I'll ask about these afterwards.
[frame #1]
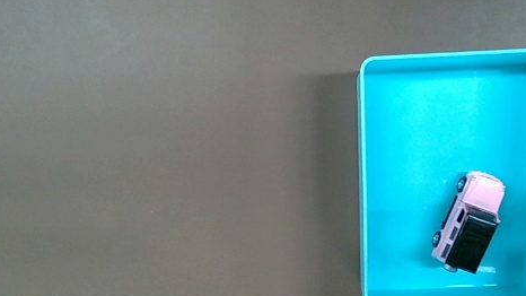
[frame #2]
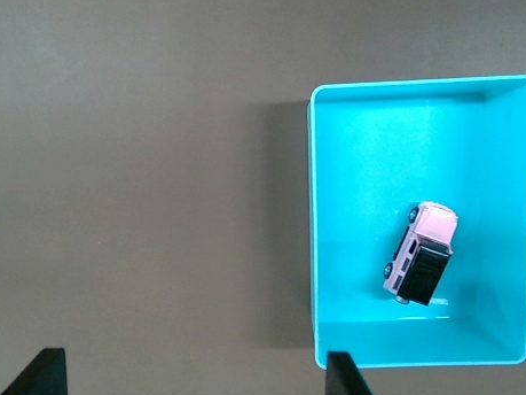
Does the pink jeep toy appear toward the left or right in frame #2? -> right
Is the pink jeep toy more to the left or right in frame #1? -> right
